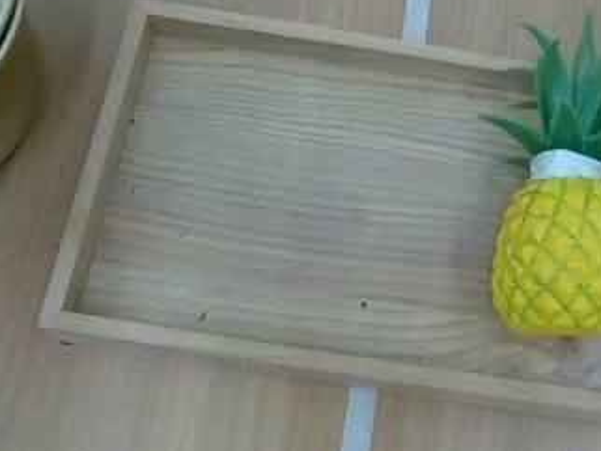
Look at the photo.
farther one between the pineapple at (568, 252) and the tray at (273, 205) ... the tray
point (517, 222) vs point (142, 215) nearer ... point (517, 222)
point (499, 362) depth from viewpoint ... 29.8 centimetres
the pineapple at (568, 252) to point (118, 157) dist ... 20.2 centimetres
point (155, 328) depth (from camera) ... 29.9 centimetres
